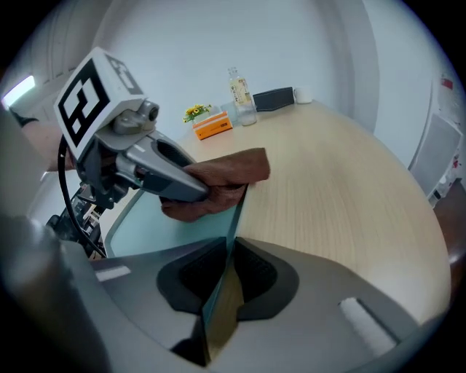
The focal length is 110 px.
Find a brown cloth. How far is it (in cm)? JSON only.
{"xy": [227, 175], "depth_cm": 12.7}
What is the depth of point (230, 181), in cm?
13.2
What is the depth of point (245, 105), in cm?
34.9
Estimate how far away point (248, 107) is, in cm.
35.4
